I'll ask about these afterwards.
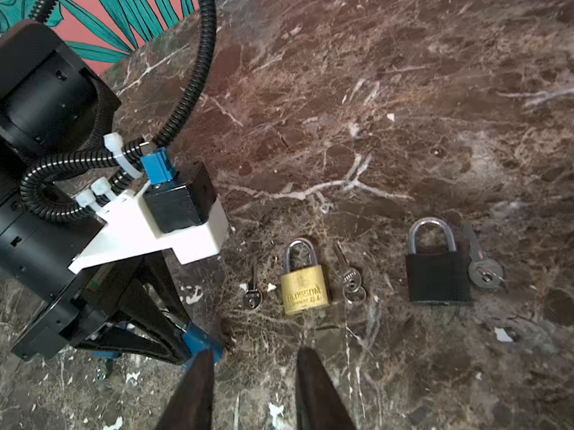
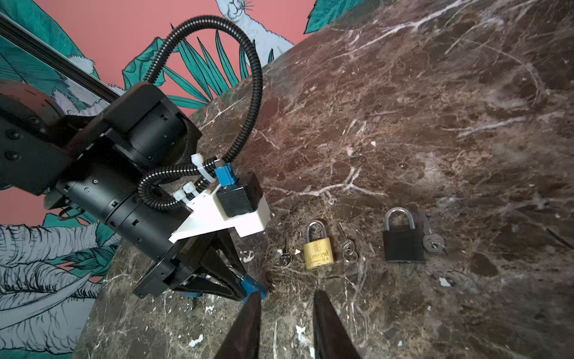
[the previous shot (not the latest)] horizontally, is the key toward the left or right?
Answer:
Right.
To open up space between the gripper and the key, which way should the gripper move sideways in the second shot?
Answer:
Left.
